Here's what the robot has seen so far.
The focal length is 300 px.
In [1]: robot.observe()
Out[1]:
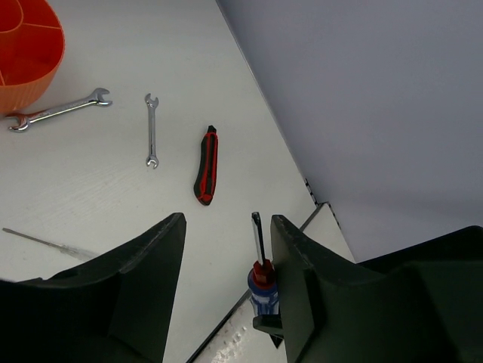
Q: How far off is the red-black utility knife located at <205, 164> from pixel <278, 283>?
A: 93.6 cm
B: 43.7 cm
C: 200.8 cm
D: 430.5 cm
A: B
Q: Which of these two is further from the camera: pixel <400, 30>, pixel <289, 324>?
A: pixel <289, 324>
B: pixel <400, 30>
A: B
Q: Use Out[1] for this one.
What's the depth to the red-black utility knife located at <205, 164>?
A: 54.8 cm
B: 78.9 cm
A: A
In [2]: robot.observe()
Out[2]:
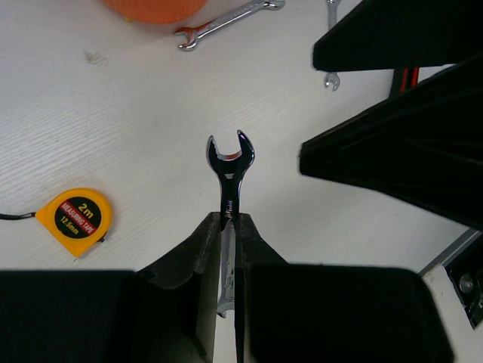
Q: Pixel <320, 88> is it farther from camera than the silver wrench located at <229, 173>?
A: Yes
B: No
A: A
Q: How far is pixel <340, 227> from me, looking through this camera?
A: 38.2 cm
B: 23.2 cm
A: A
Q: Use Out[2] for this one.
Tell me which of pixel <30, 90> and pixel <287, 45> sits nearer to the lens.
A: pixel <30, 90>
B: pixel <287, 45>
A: A
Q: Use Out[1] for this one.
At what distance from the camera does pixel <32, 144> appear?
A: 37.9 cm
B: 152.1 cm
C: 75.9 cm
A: A
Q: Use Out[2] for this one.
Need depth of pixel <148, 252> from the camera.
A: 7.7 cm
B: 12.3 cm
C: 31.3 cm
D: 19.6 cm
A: C
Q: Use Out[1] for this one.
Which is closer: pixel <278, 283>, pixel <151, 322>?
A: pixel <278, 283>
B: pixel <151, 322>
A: B
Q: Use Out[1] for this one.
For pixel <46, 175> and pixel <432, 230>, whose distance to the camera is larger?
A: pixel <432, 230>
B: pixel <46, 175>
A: A
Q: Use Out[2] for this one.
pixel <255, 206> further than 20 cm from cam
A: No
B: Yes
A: B
